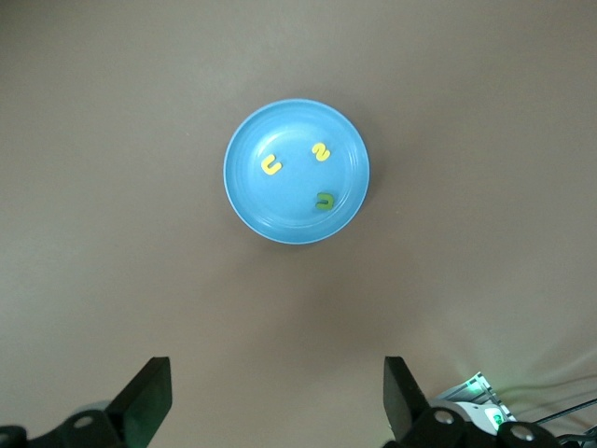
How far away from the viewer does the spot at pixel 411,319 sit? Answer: I'd say 596 mm.
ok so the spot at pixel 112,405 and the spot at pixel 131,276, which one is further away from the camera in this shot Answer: The spot at pixel 131,276 sits farther back.
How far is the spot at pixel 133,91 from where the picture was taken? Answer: 472 mm.
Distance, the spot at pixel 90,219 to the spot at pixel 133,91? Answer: 195 mm or so.
